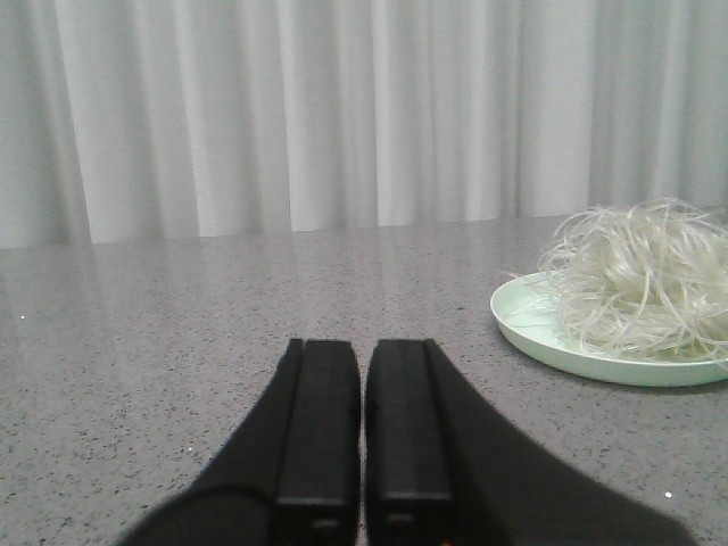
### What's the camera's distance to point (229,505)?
Point (229,505) sits about 64 mm away.

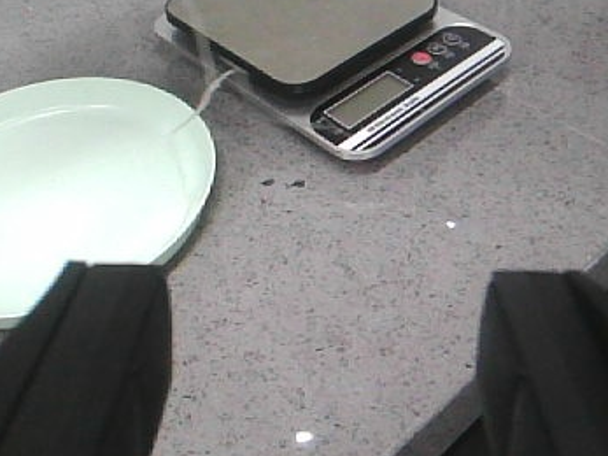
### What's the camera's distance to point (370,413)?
Point (370,413) sits about 378 mm away.

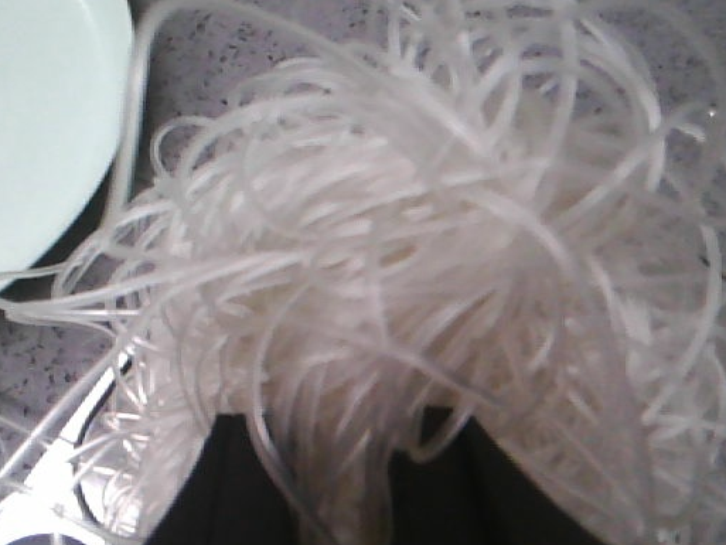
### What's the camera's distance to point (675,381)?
Point (675,381) sits about 153 mm away.

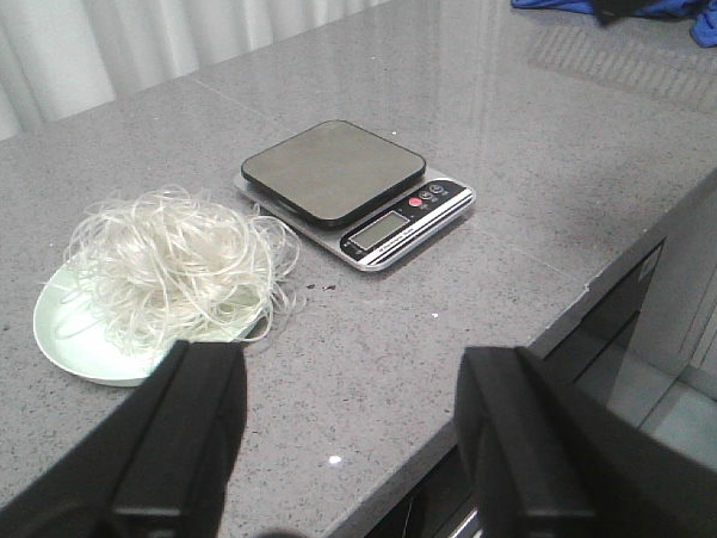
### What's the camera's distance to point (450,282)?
Point (450,282) sits about 476 mm away.

